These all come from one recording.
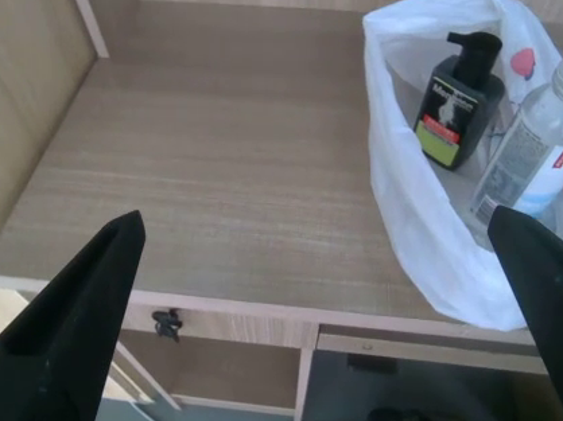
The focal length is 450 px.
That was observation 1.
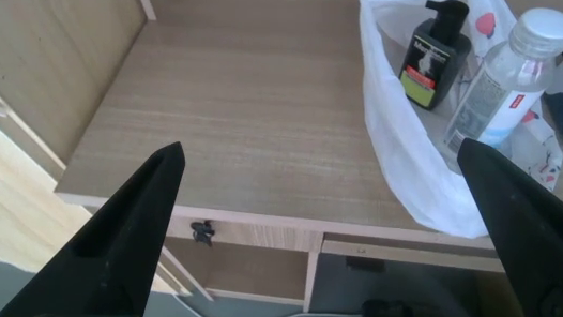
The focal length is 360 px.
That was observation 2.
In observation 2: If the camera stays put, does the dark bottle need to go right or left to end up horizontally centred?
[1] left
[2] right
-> 1
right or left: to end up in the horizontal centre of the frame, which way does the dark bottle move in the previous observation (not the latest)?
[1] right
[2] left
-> 2
